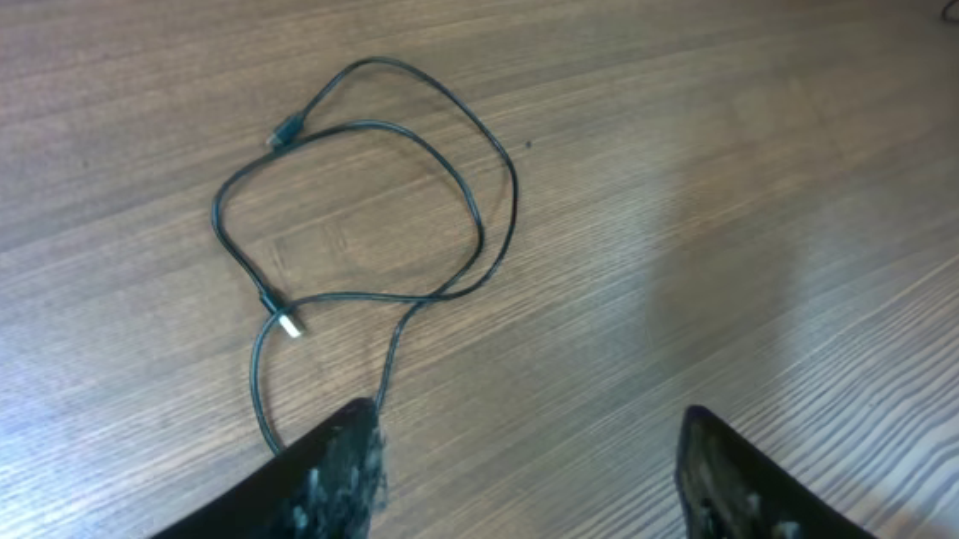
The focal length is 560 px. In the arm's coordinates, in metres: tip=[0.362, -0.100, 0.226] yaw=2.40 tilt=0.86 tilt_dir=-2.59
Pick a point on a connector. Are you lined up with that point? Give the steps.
Connector: at (290, 127)
Going straight down, the gripper lands at: (403, 437)
Error right in the image ≈ -0.085 m
Error up in the image ≈ 0.177 m
Image right, in the arm's axes = (cos(yaw), sin(yaw)) = (cos(2.40), sin(2.40)) = (-0.737, 0.675)
Image up, in the arm's axes = (-sin(yaw), cos(yaw)) = (-0.675, -0.737)
Move = error right × image right + error up × image up = -0.085 × (-0.737, 0.675) + 0.177 × (-0.675, -0.737) = (-0.057, -0.188) m
Target = tip + move = (0.362, -0.100) + (-0.057, -0.188) = (0.305, -0.288) m
Length of the move = √((-0.057)² + (-0.188)²) = 0.196 m
Lined up (within 0.02 m)? 0.196 ≥ 0.02, so no
